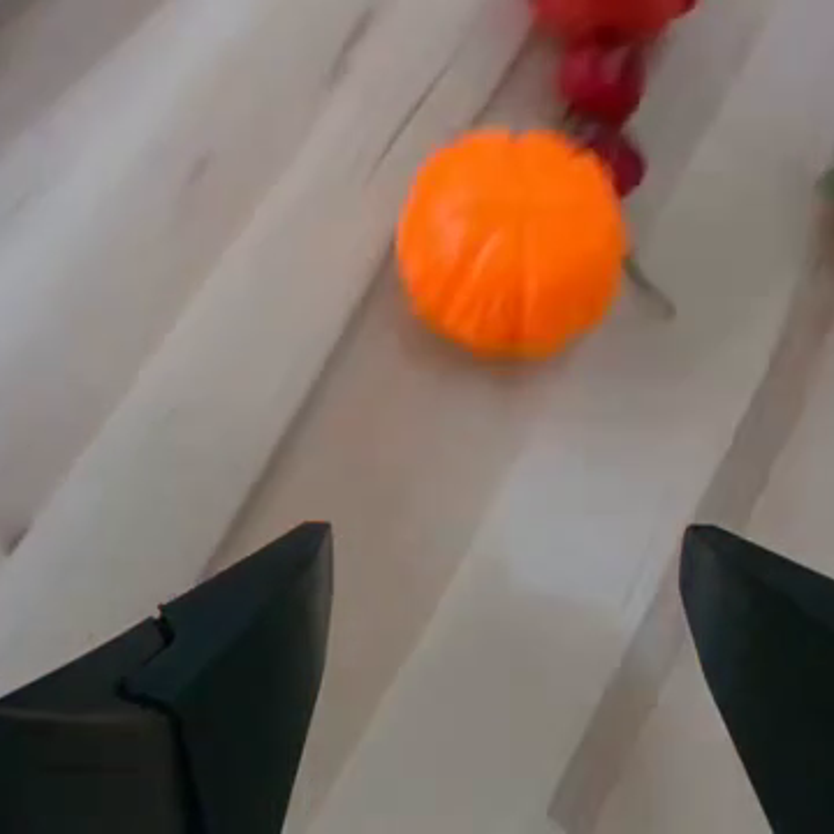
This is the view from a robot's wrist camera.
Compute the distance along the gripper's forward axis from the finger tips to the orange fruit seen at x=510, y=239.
61 millimetres
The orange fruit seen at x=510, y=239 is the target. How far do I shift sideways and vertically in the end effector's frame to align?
4 millimetres to the right and 38 millimetres up
